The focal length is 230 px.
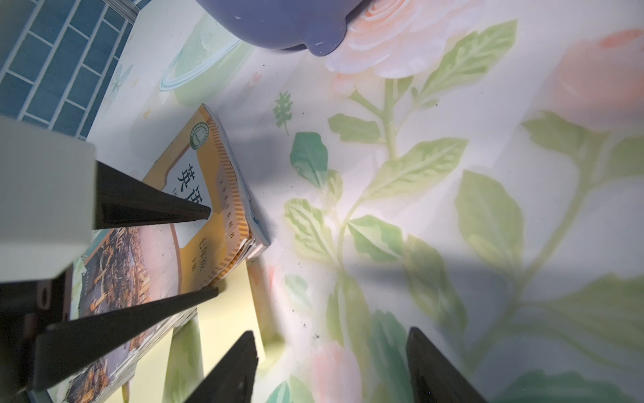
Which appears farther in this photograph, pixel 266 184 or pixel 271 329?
pixel 266 184

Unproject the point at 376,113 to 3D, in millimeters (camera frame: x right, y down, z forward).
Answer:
(36, -61, 157)

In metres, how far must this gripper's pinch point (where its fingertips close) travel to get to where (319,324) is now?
0.044

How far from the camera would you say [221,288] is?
0.174 m

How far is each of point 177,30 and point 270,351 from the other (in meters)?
0.521

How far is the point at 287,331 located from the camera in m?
0.145

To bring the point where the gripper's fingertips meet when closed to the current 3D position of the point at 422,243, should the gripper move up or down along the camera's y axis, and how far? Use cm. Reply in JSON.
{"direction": "up", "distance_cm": 3.3}

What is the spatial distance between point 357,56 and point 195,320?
0.240 meters

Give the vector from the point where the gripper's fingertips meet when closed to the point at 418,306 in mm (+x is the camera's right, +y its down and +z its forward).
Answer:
(47, -4, 19)

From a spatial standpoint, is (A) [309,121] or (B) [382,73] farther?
(A) [309,121]

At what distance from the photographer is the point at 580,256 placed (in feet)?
0.303

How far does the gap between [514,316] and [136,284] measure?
0.296 metres

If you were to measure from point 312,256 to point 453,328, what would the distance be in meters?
0.085

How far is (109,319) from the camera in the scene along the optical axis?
0.396 feet

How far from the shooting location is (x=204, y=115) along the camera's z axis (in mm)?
244

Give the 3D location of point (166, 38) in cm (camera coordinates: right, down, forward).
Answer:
(-29.7, -29.5, 42.3)

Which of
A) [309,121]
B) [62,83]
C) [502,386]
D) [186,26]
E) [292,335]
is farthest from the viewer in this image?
[62,83]

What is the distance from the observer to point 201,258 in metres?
0.184

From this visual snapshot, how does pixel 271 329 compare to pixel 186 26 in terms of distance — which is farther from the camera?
pixel 186 26

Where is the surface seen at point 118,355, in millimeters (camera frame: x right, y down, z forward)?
(-183, 122, 200)

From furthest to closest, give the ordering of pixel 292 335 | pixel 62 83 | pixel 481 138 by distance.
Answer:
pixel 62 83 > pixel 292 335 > pixel 481 138

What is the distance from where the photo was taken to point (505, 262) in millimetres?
103

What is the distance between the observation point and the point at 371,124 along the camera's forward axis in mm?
156

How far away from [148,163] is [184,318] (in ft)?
0.766

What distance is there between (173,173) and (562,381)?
1.024 feet

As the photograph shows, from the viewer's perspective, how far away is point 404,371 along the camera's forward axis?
0.110 m

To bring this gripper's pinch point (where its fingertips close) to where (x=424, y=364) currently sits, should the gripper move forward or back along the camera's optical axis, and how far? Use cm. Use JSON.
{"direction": "back", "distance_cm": 1.9}
